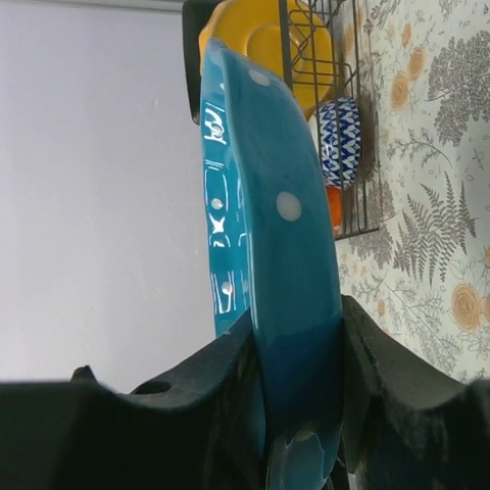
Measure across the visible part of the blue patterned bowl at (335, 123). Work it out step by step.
True span ~ 10.2 cm
Opposite edges: (329, 101), (350, 185)
Apparent span = sqrt((350 - 329)**2 + (185 - 101)**2) = 87 px
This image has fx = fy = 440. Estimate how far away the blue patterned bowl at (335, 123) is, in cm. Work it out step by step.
Depth = focal length * true span / apparent span = 440 * 10.2 / 87 = 51.6 cm
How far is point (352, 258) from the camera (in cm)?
62.4
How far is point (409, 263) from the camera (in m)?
0.464
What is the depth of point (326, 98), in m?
0.577
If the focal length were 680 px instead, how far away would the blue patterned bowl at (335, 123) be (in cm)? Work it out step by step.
Depth = focal length * true span / apparent span = 680 * 10.2 / 87 = 79.7 cm
